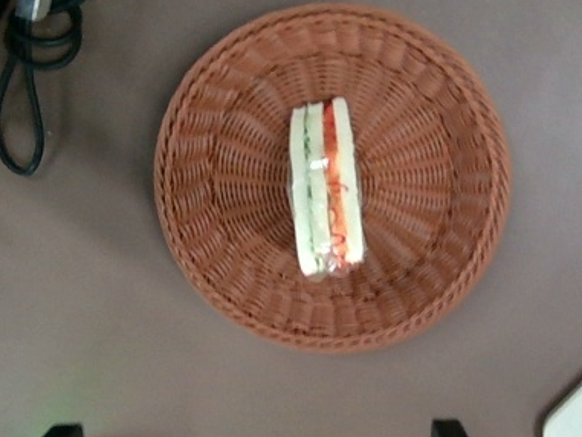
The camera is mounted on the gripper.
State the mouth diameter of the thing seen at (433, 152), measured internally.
10.8 in
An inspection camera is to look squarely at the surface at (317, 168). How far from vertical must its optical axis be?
43°
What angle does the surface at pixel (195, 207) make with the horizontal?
59°
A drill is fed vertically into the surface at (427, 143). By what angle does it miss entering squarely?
6°
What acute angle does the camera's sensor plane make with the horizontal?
16°
